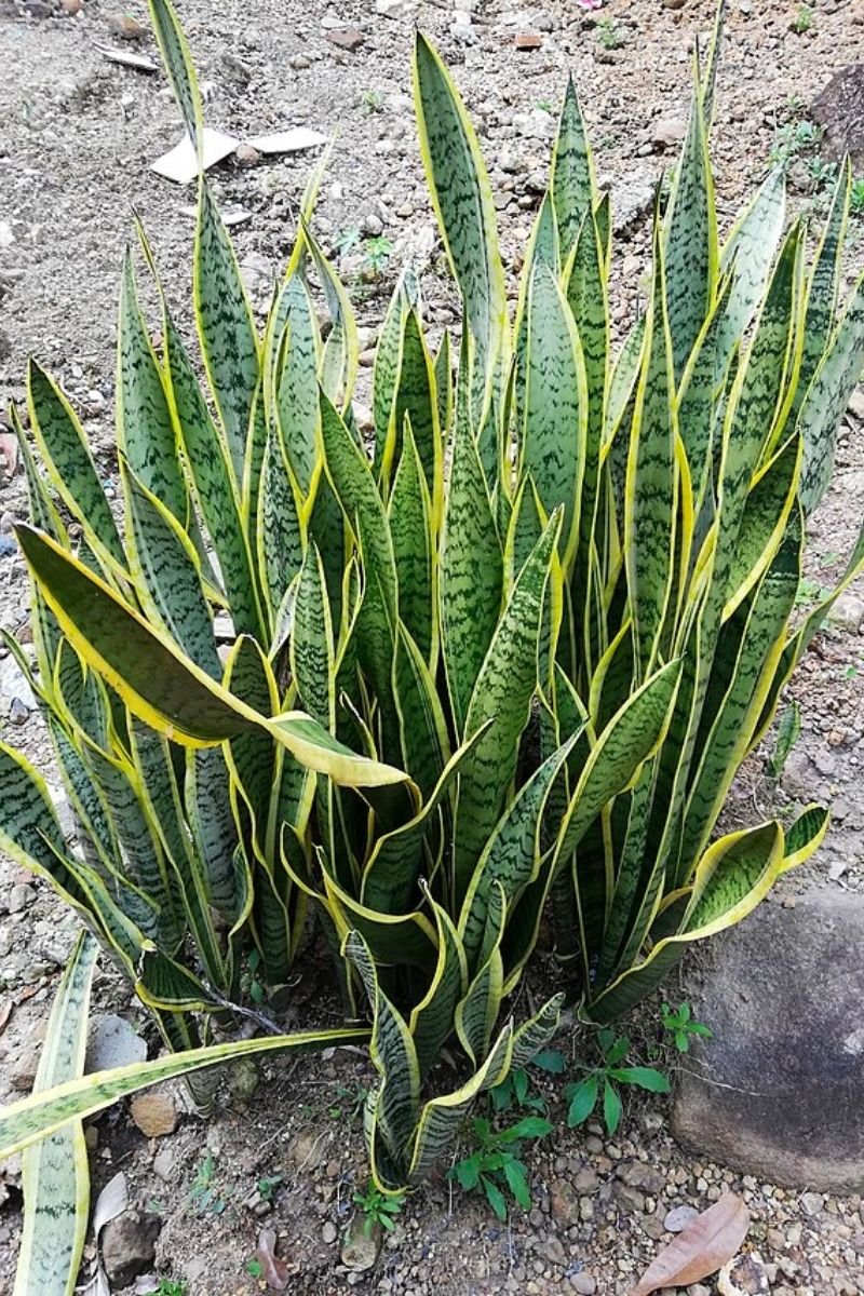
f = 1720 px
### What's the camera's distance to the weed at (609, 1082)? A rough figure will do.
111 centimeters

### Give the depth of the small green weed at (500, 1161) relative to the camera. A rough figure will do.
107 centimeters

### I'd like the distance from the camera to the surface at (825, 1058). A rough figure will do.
111 centimeters

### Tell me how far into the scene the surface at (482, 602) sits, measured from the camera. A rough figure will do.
102 centimeters

